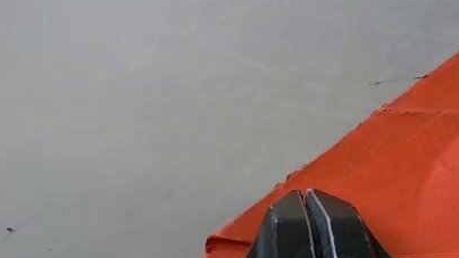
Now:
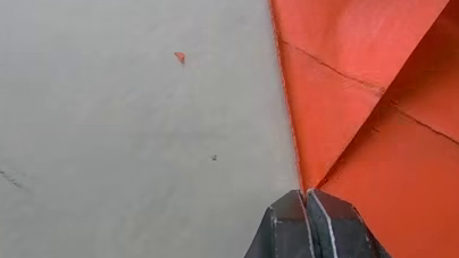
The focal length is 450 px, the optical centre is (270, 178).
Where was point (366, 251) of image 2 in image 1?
on the gripper
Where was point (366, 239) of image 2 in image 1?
on the gripper
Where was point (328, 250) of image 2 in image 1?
on the gripper
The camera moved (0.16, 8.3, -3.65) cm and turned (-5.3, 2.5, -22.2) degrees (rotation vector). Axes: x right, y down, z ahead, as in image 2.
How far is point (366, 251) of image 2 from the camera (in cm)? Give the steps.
Same point in image 1: it moves with the camera, so can't triangulate
Depth by eye ≈ 7.0 cm
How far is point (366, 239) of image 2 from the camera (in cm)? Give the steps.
Same point in image 1: it moves with the camera, so can't triangulate
Depth by eye ≈ 7.3 cm
